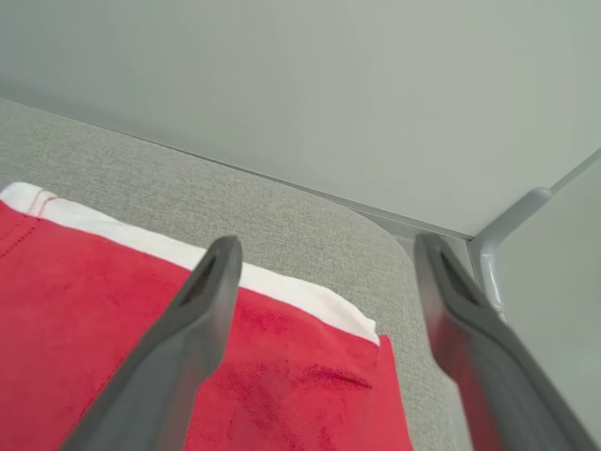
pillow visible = no
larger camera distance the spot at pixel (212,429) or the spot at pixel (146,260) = spot at pixel (146,260)
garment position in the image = (37,374)
